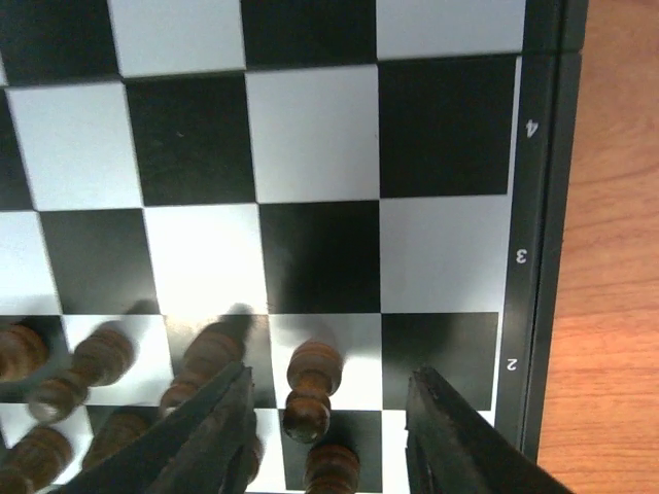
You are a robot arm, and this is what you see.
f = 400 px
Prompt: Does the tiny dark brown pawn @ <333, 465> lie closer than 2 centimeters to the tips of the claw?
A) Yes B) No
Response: B)

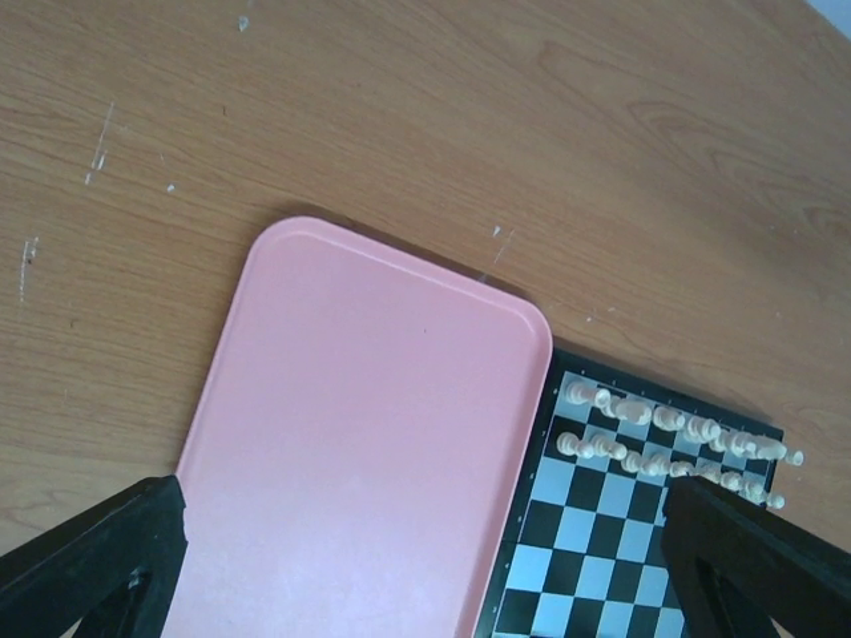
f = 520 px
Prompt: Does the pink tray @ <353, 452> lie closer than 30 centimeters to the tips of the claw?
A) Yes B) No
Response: A)

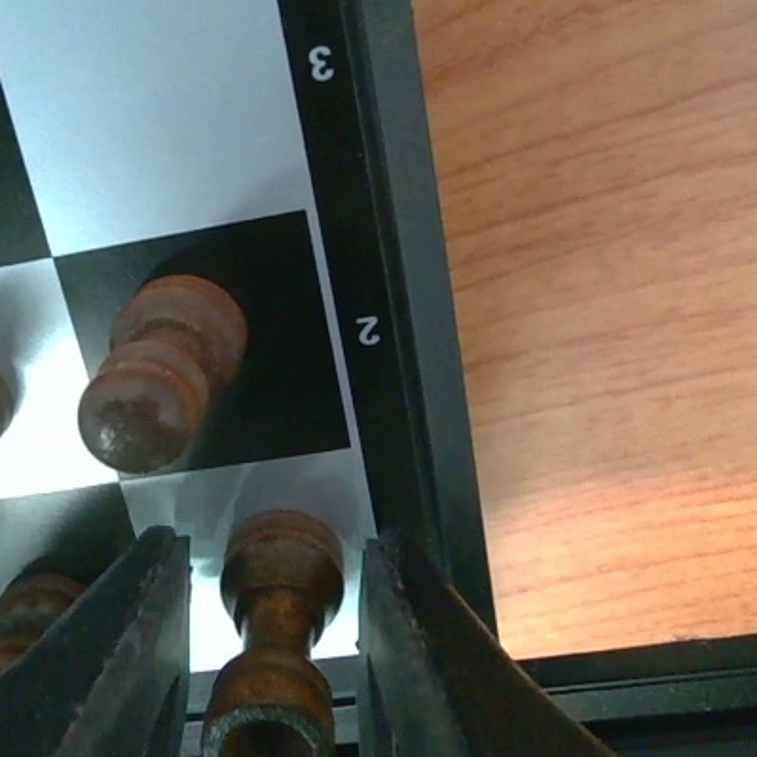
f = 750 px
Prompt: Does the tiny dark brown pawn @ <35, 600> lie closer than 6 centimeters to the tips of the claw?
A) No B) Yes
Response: B)

